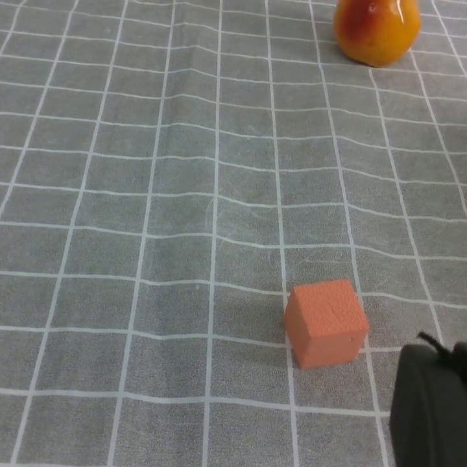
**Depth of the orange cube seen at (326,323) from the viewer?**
Roughly 32.3 cm

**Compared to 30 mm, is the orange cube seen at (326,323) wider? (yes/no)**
Yes

